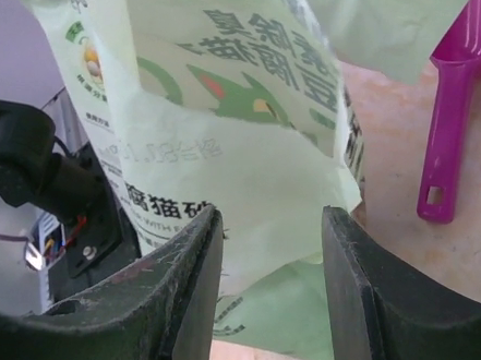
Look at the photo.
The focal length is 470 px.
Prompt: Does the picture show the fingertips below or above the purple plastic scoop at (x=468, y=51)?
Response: Below.

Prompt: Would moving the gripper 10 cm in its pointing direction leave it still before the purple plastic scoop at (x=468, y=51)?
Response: Yep.

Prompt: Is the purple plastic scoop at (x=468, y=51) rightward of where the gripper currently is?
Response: Yep.

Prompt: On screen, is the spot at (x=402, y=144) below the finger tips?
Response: Nope.

